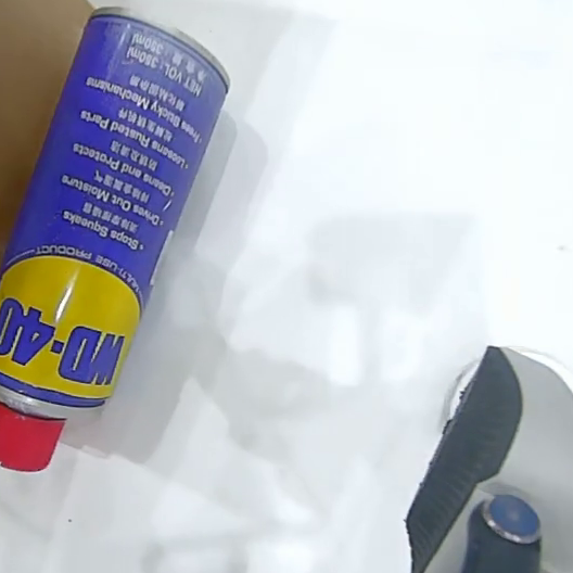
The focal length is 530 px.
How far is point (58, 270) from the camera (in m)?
0.21
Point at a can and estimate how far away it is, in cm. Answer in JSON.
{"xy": [142, 92], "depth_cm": 20.5}
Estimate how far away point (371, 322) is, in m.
0.24
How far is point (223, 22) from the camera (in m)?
0.26
